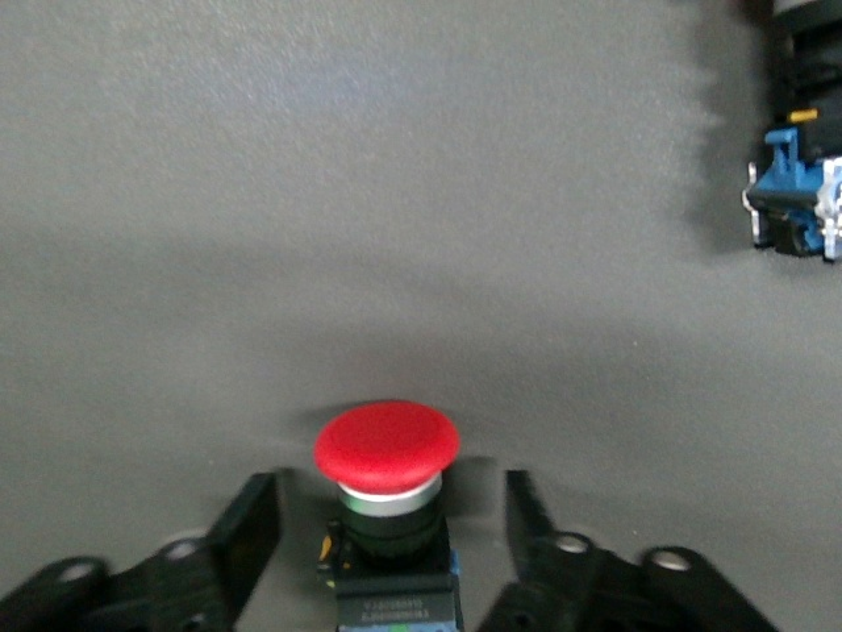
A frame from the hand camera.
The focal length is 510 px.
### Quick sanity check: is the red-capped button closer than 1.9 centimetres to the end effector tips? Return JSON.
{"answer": false}

